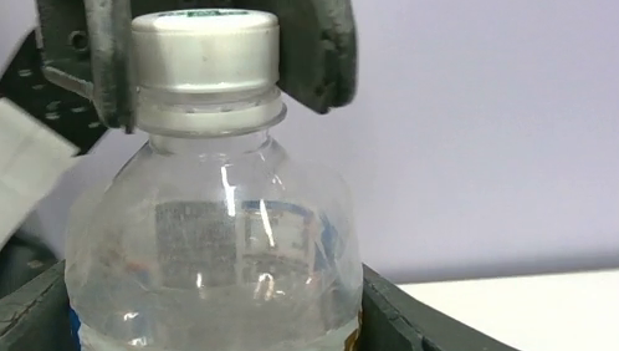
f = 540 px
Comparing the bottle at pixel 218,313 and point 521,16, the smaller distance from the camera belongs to the bottle at pixel 218,313.
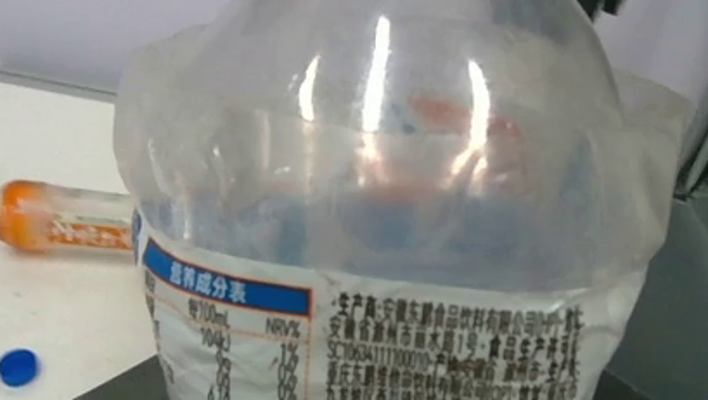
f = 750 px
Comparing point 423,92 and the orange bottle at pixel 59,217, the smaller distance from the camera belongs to point 423,92.
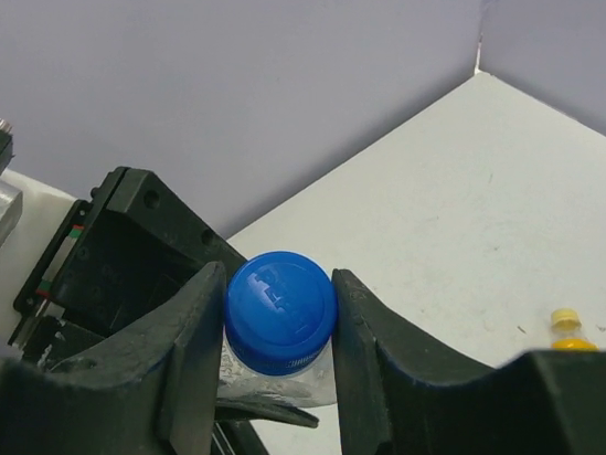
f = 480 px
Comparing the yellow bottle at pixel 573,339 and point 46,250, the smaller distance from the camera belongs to point 46,250.
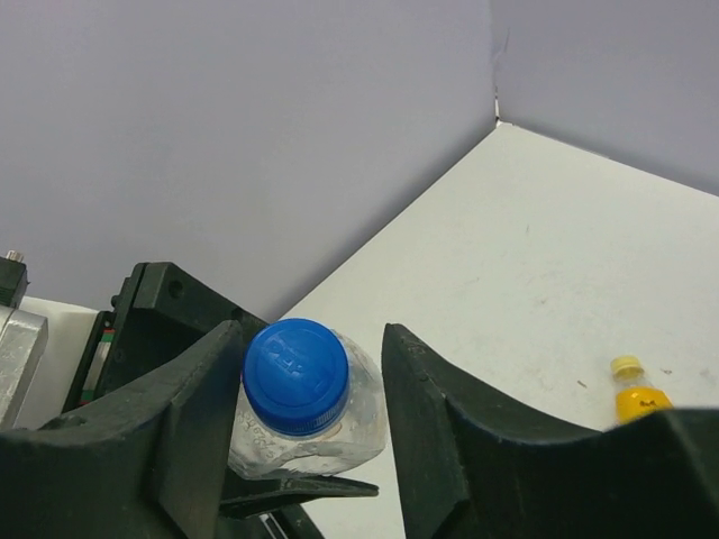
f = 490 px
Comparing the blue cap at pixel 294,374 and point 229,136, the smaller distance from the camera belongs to the blue cap at pixel 294,374.
